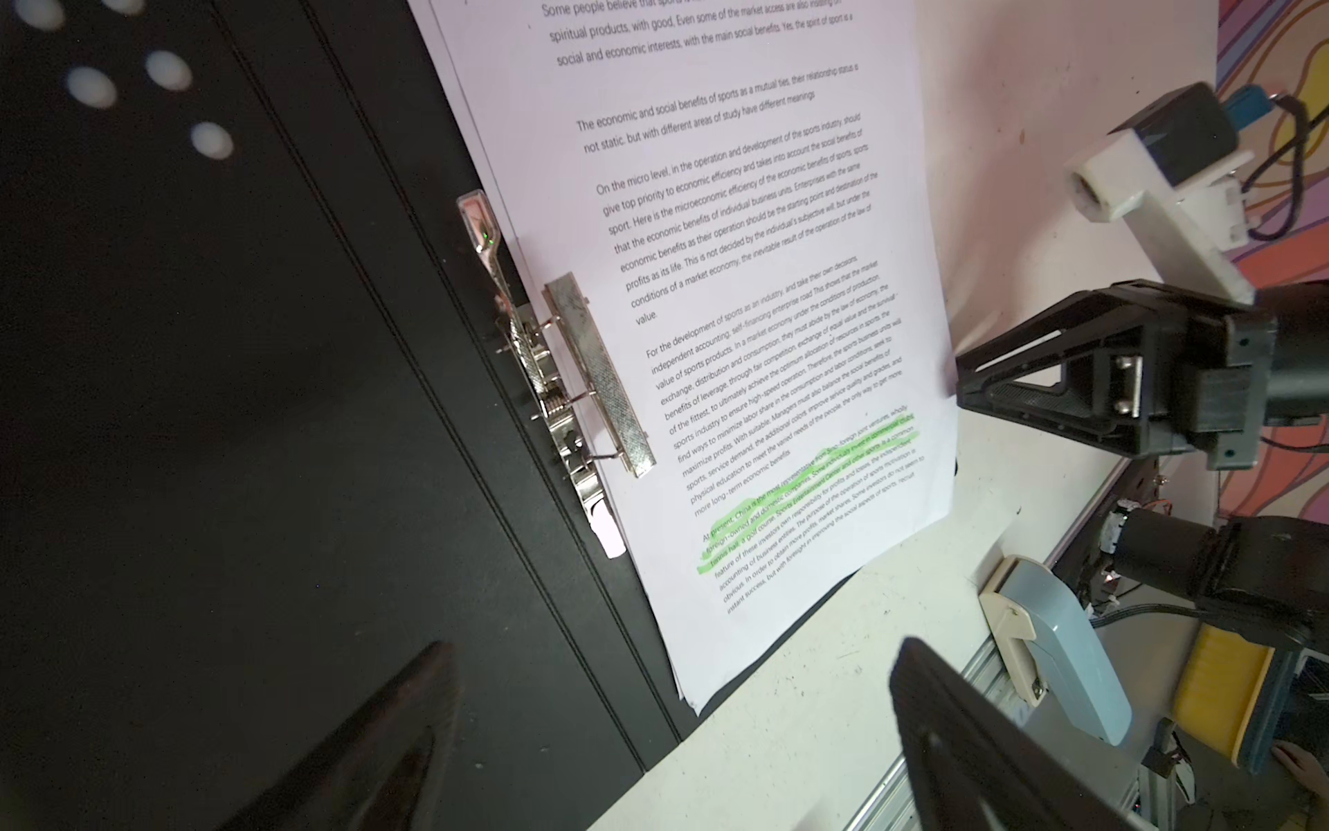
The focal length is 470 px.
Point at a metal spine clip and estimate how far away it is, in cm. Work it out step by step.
Position in the image: (523, 330)
Edge pixels: (516, 361), (594, 326)
Size in pixels = √((594 − 516)² + (361 − 326)²) = 85 px
True size ≈ 3.0 cm
Depth = focal length × true size ÷ size in pixels = 470 × 3.0 ÷ 85 = 16.6 cm
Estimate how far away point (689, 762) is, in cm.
23.4
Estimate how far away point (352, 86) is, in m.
0.13
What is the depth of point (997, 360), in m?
0.27
